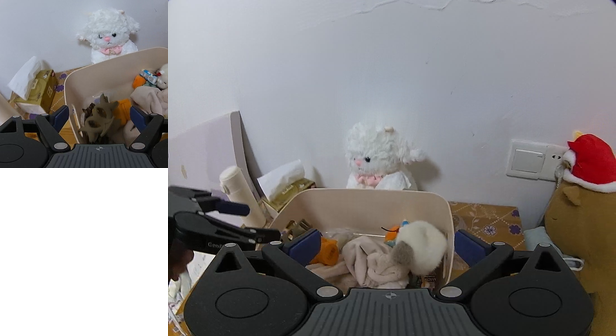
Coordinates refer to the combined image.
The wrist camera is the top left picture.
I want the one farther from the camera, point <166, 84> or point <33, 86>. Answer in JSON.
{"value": "point <33, 86>"}
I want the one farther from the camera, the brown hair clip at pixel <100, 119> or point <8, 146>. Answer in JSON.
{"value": "brown hair clip at pixel <100, 119>"}
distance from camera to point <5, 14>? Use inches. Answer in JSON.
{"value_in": 12.0}
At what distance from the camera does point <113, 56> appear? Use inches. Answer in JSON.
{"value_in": 12.9}
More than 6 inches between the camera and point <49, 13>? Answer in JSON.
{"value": true}
